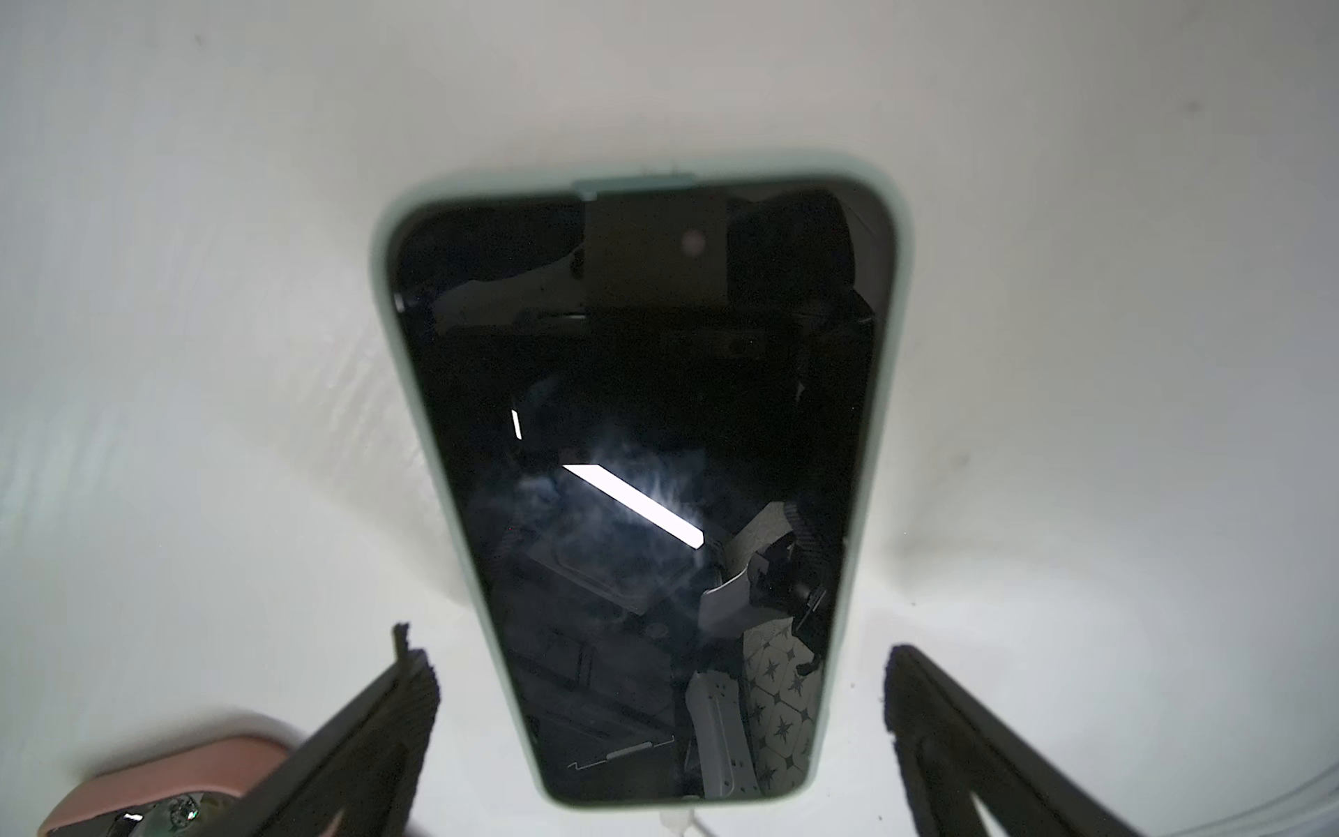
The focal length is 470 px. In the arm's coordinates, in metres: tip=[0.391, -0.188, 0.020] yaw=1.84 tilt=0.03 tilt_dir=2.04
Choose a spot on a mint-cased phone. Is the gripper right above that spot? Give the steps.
Mint-cased phone: pixel (637, 471)
Spot straight below the gripper: (663, 629)
Error right in the picture ≈ -0.005 m
Error up in the picture ≈ 0.039 m
Picture right, in the arm's axes = (cos(yaw), sin(yaw)) = (cos(1.84), sin(1.84)) = (-0.266, 0.964)
Picture up, in the arm's axes = (-sin(yaw), cos(yaw)) = (-0.964, -0.266)
Move = error right * picture right + error up * picture up = -0.005 * (-0.266, 0.964) + 0.039 * (-0.964, -0.266) = (-0.036, -0.015) m
Goal = tip + move = (0.391, -0.188) + (-0.036, -0.015) = (0.355, -0.203) m
Length of the move = sqrt((-0.036)^2 + (-0.015)^2) = 0.039 m
Lined up (within 0.02 m)? 0.039 >= 0.02, so no
